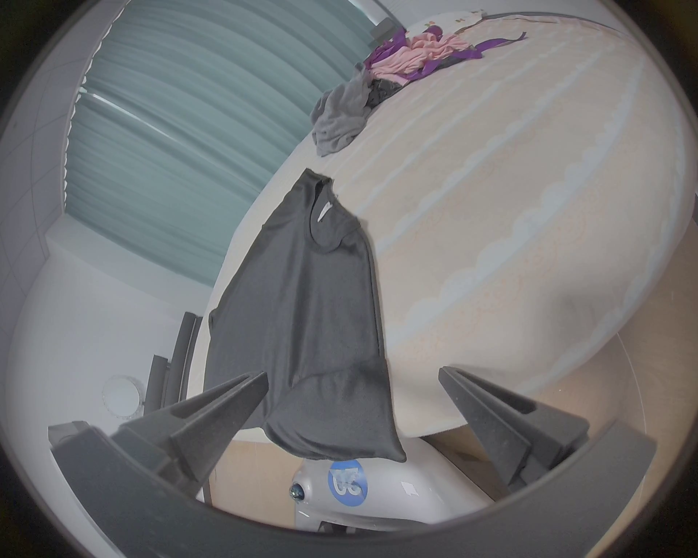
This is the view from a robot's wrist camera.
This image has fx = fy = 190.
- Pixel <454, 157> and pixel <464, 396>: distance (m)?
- Looks like 0.186m.
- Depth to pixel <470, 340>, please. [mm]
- Looks like 90mm.
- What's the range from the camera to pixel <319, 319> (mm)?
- The camera is 180mm from pixel <319, 319>.
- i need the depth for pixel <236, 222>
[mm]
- Roughly 1710mm from the viewpoint.
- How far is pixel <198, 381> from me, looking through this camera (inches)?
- Pixel <198, 381> sits about 20.4in away.
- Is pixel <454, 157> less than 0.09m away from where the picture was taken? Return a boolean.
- False
